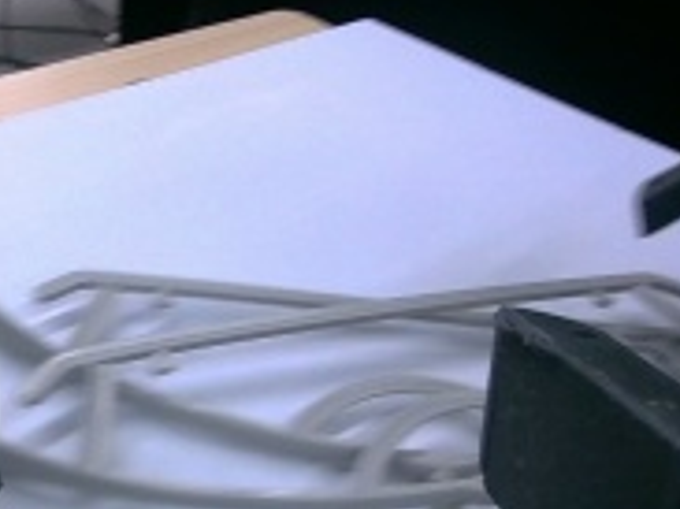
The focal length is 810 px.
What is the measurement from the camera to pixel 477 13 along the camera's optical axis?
1.29 m

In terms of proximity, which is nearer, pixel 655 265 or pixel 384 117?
pixel 655 265

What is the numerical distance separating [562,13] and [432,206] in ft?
2.53

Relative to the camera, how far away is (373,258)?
18.52 inches

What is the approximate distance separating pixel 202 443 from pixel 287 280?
128 millimetres

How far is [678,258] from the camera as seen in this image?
1.761ft

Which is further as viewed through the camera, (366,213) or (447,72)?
(447,72)

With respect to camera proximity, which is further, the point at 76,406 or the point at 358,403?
the point at 358,403

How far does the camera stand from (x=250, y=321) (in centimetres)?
38.2

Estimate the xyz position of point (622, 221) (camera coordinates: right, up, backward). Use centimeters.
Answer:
(17.6, 2.0, -56.3)

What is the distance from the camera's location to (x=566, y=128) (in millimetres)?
666

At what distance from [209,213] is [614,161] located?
316mm

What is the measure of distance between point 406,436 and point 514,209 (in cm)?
23.0

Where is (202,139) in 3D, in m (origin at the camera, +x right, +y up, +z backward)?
(-0.094, 0.077, -0.542)

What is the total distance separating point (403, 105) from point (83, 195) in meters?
0.28

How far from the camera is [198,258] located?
1.426 ft

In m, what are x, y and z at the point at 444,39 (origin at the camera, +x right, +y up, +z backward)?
(0.153, 0.335, -1.339)

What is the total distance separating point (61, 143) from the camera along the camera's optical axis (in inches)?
19.75

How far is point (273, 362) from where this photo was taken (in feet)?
1.25

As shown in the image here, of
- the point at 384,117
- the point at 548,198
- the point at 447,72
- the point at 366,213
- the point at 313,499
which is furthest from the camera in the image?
the point at 447,72

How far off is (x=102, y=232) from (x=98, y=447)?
0.16 meters

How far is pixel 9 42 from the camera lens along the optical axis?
2.07m

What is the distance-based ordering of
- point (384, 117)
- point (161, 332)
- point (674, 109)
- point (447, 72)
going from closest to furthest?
1. point (161, 332)
2. point (384, 117)
3. point (447, 72)
4. point (674, 109)
